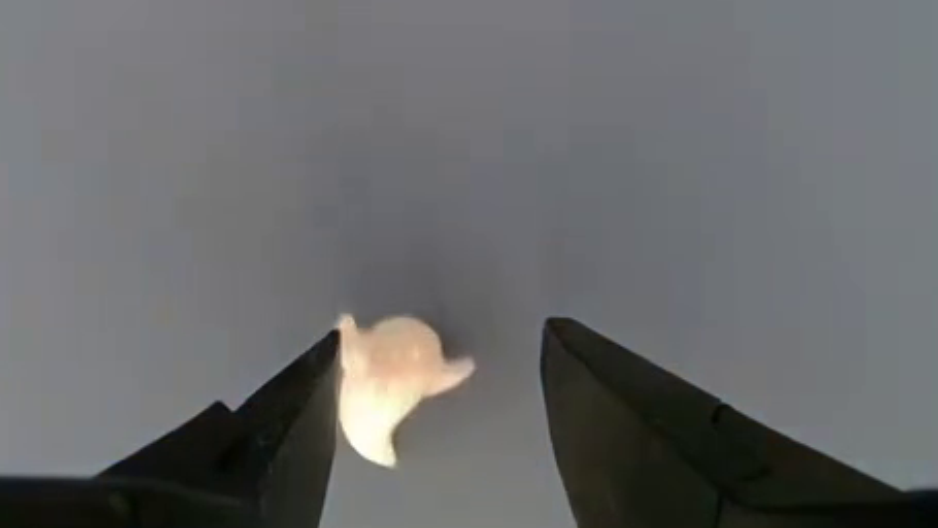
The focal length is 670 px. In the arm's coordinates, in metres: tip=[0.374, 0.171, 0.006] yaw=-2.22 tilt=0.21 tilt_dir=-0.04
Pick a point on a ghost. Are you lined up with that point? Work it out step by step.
Ghost: pixel (396, 370)
Where the gripper would land: (440, 343)
Offset right in the image ≈ -0.008 m
Offset up in the image ≈ -0.005 m
Image right, in the arm's axes = (cos(yaw), sin(yaw)) = (cos(-2.22), sin(-2.22)) = (-0.605, -0.797)
Image up, in the arm's axes = (-sin(yaw), cos(yaw)) = (0.797, -0.605)
Move = offset right × image right + offset up × image up = -0.008 × (-0.605, -0.797) + (-0.005) × (0.797, -0.605) = (0.001, 0.009) m
Goal = tip + move = (0.374, 0.171) + (0.001, 0.009) = (0.375, 0.180) m
Length of the move = √(0.001² + 0.009²) = 0.009 m
Lined up (within 0.02 m)? 0.009 < 0.02, so yes
